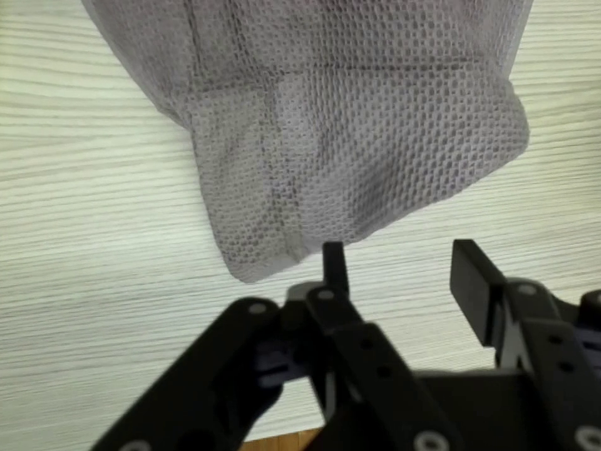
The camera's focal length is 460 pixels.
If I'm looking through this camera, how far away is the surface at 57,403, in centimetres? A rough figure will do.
~35 cm
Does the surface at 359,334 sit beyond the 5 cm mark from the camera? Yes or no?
yes
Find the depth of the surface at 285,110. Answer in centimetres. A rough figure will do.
~26 cm
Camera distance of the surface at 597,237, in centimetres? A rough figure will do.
~38 cm
